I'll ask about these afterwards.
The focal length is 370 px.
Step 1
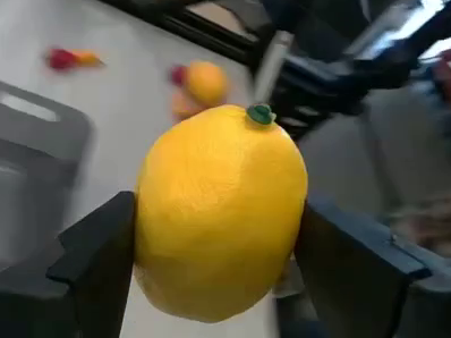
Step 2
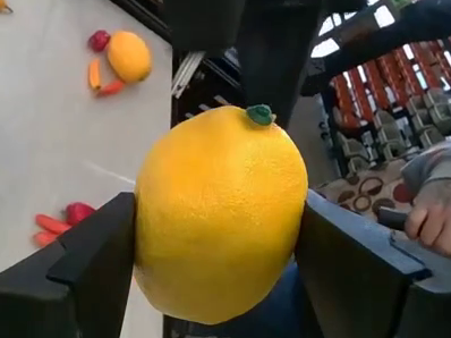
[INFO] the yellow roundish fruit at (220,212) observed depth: 86mm
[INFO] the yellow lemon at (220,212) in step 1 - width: 41mm
